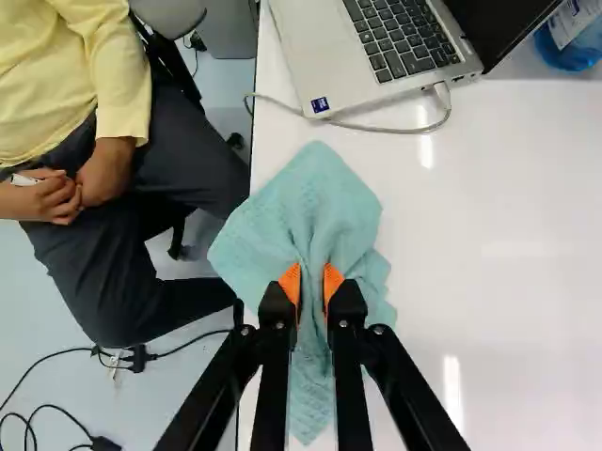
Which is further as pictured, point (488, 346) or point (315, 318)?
point (488, 346)

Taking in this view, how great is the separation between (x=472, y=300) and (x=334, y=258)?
0.482 ft

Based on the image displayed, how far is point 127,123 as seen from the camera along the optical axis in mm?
420

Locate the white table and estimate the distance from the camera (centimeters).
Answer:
(488, 253), 22.7 centimeters

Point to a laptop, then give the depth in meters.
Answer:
(376, 47), 0.271 meters

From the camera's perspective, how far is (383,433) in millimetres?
195

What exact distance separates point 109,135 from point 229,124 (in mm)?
873

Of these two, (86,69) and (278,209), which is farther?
(86,69)

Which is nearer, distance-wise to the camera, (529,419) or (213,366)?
(213,366)

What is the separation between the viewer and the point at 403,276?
0.743 ft

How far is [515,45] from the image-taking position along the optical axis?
0.231 m

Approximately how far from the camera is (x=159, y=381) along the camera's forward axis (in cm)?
93.8

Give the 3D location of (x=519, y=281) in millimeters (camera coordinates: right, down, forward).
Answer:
(209, 46, 220)

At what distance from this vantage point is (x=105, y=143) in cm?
41.2

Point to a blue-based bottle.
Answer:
[564, 47]

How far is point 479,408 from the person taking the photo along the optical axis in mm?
197

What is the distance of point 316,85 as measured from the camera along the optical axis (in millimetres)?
267

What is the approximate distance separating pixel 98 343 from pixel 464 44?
0.789 metres

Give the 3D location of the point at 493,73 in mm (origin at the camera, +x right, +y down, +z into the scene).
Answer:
(229, -202, 272)

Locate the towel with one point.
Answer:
[306, 203]

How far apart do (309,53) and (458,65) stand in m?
0.180
